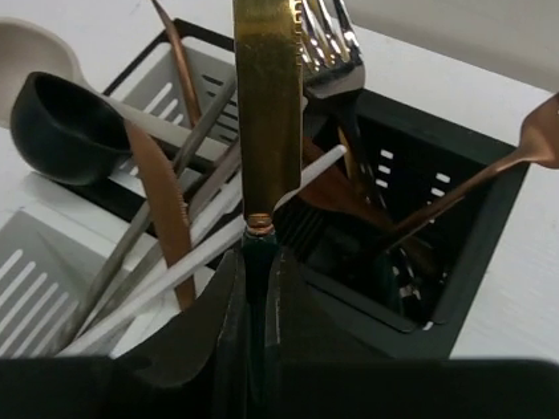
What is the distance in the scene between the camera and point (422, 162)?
0.762ft

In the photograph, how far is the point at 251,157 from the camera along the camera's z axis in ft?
0.396

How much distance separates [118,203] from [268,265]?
0.109m

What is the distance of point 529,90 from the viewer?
0.392 meters

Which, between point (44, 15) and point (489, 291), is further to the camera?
point (44, 15)

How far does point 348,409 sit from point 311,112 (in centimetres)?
20.3

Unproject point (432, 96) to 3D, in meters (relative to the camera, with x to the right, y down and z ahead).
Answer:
(0.117, -0.087, 0.397)

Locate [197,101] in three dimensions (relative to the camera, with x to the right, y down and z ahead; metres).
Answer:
(-0.042, -0.055, 0.265)

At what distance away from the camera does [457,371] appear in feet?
0.108

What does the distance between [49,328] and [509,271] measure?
0.879 ft

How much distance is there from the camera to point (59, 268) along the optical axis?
256 millimetres

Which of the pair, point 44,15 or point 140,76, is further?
point 44,15

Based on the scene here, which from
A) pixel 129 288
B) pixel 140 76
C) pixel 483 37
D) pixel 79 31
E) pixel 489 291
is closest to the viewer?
pixel 129 288

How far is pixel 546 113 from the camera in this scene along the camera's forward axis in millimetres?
199

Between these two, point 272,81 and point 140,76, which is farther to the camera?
point 140,76

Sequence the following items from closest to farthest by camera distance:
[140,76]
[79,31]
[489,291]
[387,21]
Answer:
[140,76], [489,291], [387,21], [79,31]

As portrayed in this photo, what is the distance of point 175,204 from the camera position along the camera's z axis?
167 millimetres

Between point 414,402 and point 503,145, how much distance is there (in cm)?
20.8

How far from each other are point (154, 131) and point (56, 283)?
9.3 cm

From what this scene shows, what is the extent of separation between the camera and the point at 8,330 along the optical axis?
243 mm

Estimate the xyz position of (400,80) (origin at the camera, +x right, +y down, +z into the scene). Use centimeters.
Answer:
(9.4, -10.1, 40.7)

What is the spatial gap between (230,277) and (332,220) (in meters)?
0.165

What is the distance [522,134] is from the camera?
20.5 centimetres
